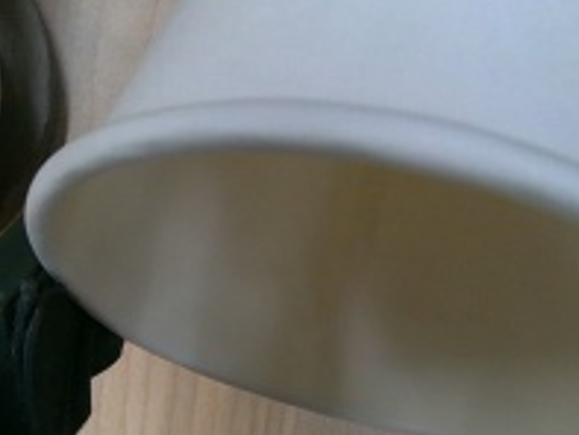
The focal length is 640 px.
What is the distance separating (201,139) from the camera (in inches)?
1.63

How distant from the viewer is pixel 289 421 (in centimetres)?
18.1

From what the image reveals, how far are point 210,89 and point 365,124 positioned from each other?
0.013 meters

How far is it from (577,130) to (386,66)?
0.53 inches

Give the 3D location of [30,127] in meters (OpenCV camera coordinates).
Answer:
(-0.069, -0.024, 0.168)

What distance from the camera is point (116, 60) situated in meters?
0.182

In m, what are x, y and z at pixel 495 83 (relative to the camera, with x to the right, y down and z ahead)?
(0.014, -0.009, 0.043)

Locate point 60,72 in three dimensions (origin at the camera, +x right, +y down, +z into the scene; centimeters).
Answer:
(-6.5, -4.1, 17.9)

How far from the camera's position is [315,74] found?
4.3cm

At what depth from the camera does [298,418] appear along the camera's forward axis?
0.182 m

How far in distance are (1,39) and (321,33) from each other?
0.150 m

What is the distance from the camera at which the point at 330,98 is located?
0.041 meters

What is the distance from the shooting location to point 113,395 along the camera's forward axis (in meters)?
0.174

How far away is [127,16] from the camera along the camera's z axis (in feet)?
0.603

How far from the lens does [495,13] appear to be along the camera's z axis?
1.82 inches

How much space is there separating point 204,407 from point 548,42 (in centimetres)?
15.3

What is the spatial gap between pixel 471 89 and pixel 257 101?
0.014m
